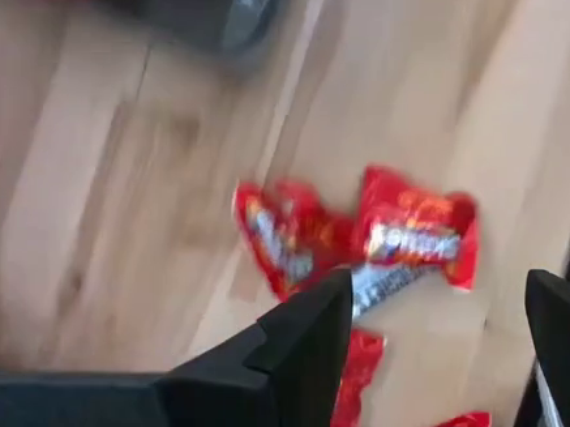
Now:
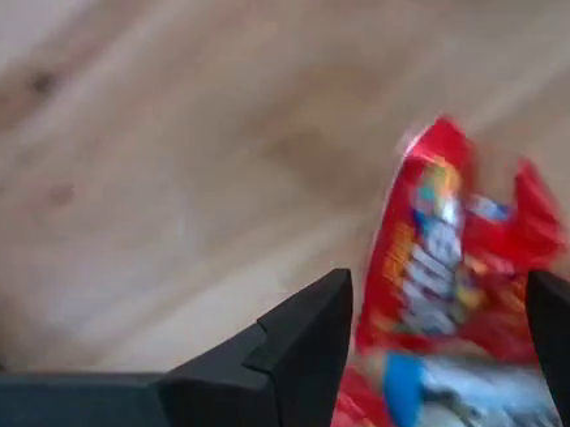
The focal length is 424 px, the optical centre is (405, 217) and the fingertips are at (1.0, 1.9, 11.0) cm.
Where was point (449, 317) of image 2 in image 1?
[303, 260]
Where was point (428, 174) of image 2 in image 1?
[248, 209]
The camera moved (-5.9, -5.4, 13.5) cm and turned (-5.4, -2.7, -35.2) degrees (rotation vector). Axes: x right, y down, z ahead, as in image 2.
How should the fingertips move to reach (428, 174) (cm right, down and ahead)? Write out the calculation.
Match in image 1: (248, 209)
Lens distortion: small
Corrected for the turn = (248, 209) rotated by (5.4, 2.7, 35.2) degrees = (312, 88)
Disparity in x = 312 − 428 = -116 px
Pixels from centre = 312 − 405 = -93 px
Depth = (focal length × move right − pixels from centre × move ahead) / disparity = (424 × (-5.9) − (-93) × 13.5) / (-116) = (-2501.6 − (-1255.5)) / (-116) = -1246.1 / (-116) = 10.7 cm
Right of the camera = (x − centre x) × depth / focal length = (428 − 405) × 10.7 / 424 = 0.6 cm
Down from the camera = (y − centre y) × depth / focal length = (174 − 217) × 10.7 / 424 = -1.1 cm
From the fingertips = (right, down, depth) − fingertips = (0.6, -1.1, 10.7) − (1.0, 1.9, 11.0) = (-0.4, -3.0, -0.3) cm
Would closing now pinch that exact spot? no
